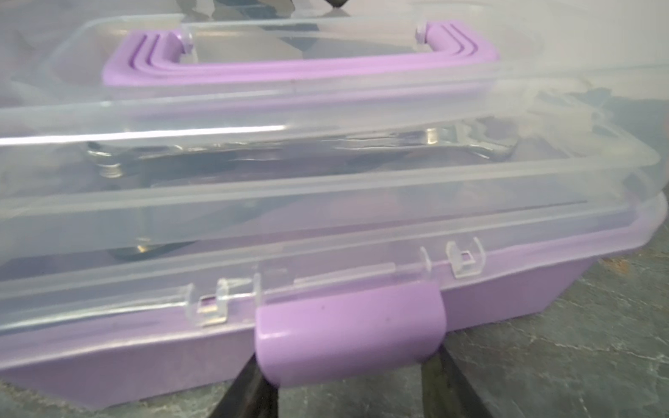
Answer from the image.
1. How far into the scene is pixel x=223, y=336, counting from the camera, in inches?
3.5 inches.
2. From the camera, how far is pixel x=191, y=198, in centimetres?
8.2 centimetres.
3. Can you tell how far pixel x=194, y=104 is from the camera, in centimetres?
7.7 centimetres.
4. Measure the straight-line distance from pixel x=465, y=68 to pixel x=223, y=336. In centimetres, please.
10.9 centimetres.
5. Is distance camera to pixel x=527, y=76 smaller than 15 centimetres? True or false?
True.
